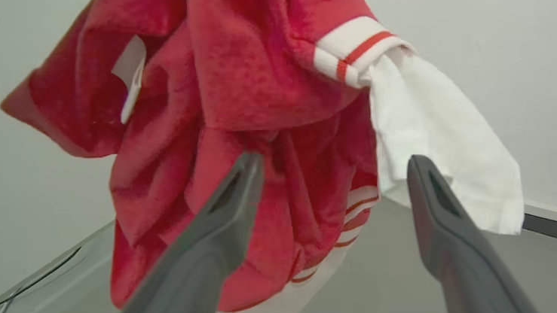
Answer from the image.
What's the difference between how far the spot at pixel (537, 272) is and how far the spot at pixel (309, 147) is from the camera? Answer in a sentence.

From the viewpoint, the spot at pixel (537, 272) is farther than the spot at pixel (309, 147) by approximately 412 millimeters.

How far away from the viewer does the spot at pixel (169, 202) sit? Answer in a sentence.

Seen from the camera, the spot at pixel (169, 202) lies at a depth of 168 millimeters.

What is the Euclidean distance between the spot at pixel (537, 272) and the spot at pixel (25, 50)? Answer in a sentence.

In the real scene, the spot at pixel (537, 272) and the spot at pixel (25, 50) are separated by 944 millimeters, point to point.

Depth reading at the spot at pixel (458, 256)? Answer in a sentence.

Relative to the camera, the spot at pixel (458, 256) sits at a depth of 70 millimeters.

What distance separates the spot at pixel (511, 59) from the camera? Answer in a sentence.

The distance between the lens and the spot at pixel (511, 59) is 546 millimeters.

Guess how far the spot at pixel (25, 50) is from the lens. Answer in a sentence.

Along the camera's viewing axis, the spot at pixel (25, 50) is 654 millimeters out.

